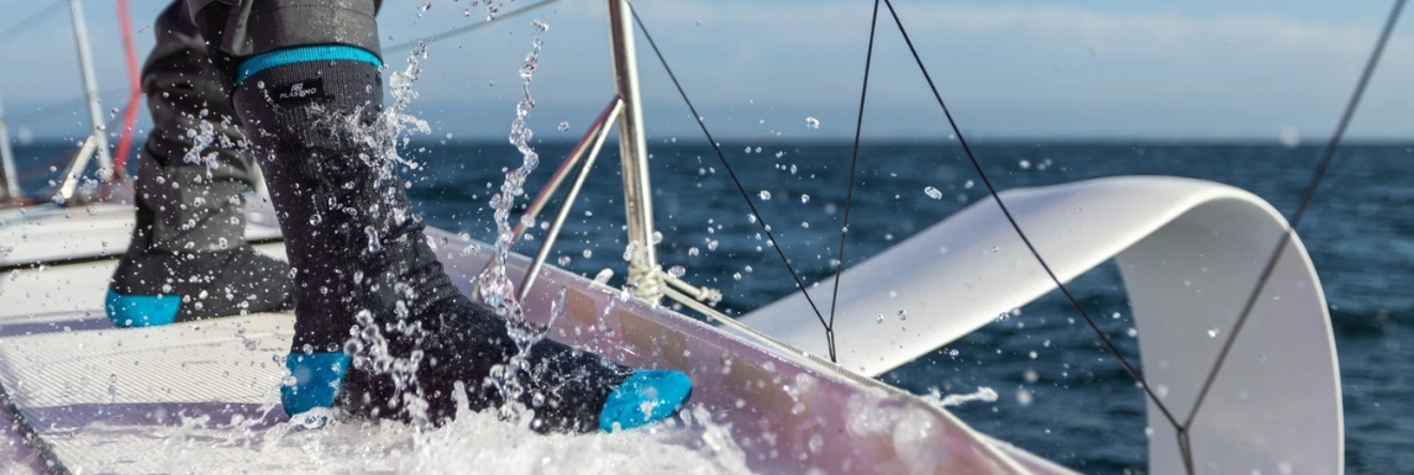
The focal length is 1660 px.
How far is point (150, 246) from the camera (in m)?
1.731
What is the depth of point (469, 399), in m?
1.204
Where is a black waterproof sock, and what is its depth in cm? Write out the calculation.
Pixel: (388, 265)
Opposite edges: (240, 75), (536, 427)
Span in the image = √((536 - 240)² + (427 - 75)²) = 460 px
Actual span ≈ 33.8 cm
Depth = focal length · actual span / span in the image = 1660 · 33.8 / 460 = 122.0 cm
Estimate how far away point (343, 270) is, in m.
1.223
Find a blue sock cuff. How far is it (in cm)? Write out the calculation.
Pixel: (304, 57)
Opposite edges: (236, 69), (377, 56)
Span in the image = √((377 - 236)² + (69 - 56)²) = 142 px
Actual span ≈ 10.2 cm
Depth = focal length · actual span / span in the image = 1660 · 10.2 / 142 = 119.2 cm
